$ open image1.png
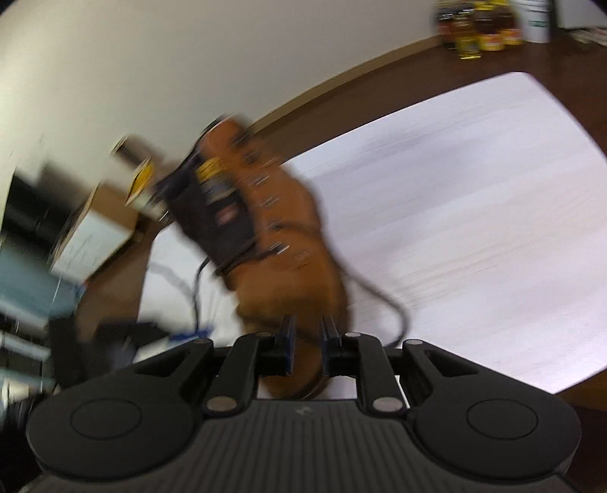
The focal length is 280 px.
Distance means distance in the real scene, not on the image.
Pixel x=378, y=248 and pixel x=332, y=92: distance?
about 174.9 centimetres

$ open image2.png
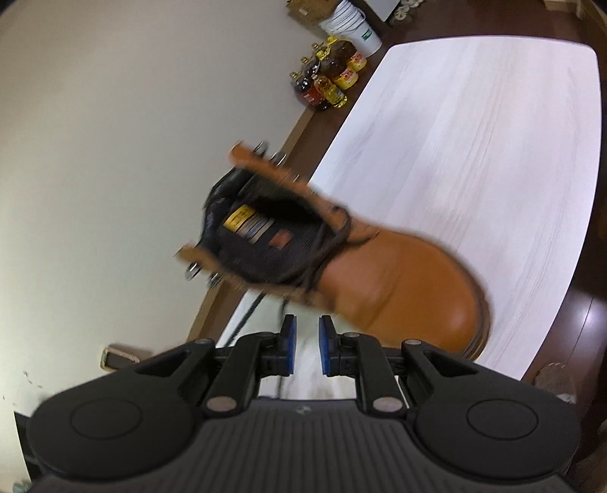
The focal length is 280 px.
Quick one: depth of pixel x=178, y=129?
about 147.2 centimetres

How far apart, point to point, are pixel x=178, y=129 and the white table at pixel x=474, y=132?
about 167.5 centimetres

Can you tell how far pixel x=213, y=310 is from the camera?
about 200.4 centimetres

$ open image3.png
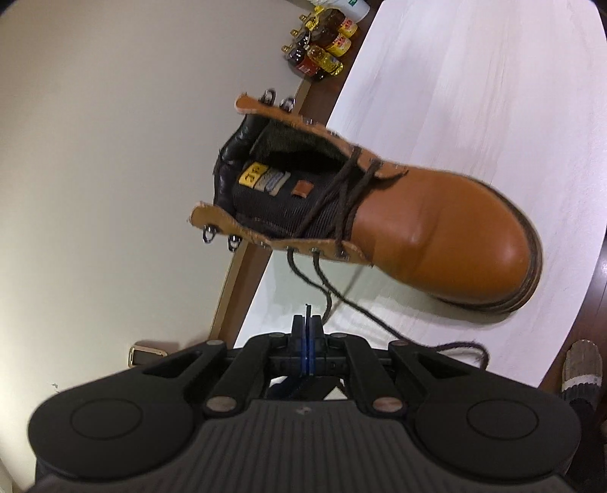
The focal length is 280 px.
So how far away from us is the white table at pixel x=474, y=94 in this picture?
about 25.7 centimetres

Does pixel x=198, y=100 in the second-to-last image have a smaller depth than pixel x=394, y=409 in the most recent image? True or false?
false

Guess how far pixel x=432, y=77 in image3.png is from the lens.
about 30.8 centimetres

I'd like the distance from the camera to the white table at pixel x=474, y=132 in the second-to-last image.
about 28.8 centimetres

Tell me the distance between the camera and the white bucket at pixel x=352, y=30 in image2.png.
about 150.5 centimetres

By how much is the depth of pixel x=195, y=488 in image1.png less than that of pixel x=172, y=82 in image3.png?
129.0 centimetres

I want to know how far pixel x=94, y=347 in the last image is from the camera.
about 155.6 centimetres

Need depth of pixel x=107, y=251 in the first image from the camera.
about 221.2 centimetres

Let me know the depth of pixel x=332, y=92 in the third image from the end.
about 165.5 centimetres

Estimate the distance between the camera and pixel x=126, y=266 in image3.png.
about 156.2 centimetres

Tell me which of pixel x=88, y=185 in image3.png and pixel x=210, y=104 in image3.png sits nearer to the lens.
pixel x=88, y=185 in image3.png

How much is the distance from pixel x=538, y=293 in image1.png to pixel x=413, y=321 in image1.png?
about 13.5 centimetres

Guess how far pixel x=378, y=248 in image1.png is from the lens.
about 31.5 centimetres

